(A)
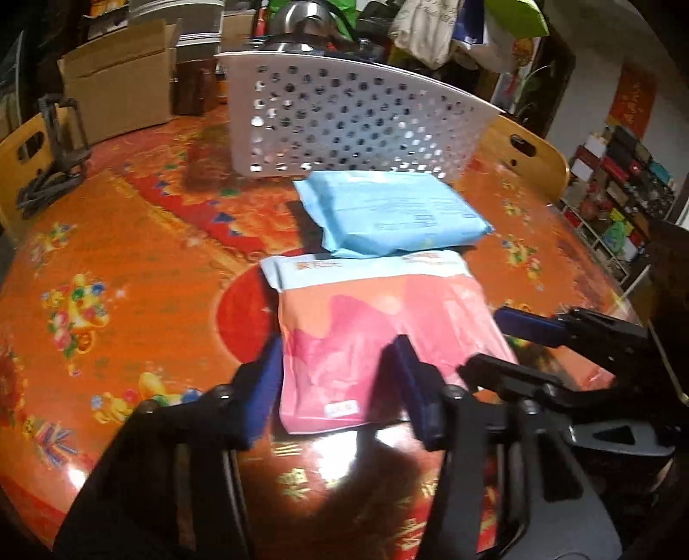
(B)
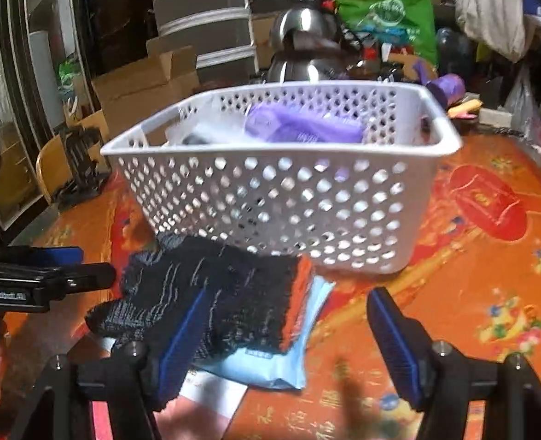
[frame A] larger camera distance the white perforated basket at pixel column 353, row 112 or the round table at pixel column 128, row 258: The white perforated basket
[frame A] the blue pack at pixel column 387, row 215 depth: 17.6 centimeters
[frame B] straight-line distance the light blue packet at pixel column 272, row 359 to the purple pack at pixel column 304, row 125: 20.5 centimeters
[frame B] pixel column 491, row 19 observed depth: 42.0 centimeters
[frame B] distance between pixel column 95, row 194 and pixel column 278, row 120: 37.2 centimeters
